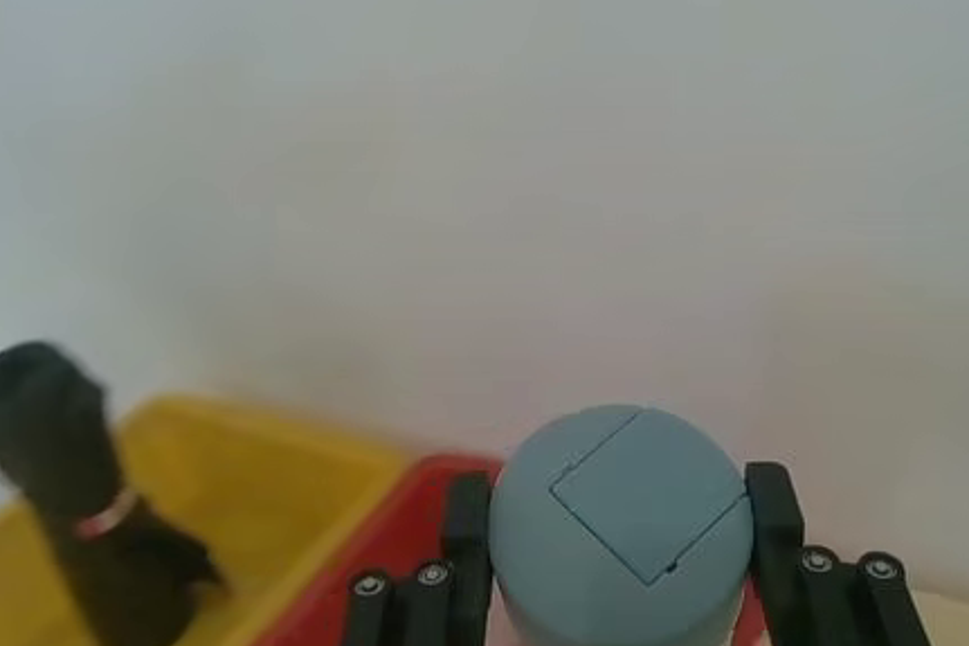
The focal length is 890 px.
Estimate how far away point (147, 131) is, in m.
0.417
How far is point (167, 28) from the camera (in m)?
0.369
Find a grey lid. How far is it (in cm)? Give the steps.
Position in the image: (619, 534)
Edge pixels: (491, 544), (752, 544)
Span in pixels = 752 - 491 = 261 px
Physical span: about 4.6 cm
Depth = focal length * physical span / span in pixels = 890 * 4.6 / 261 = 15.7 cm
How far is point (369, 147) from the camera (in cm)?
34.8
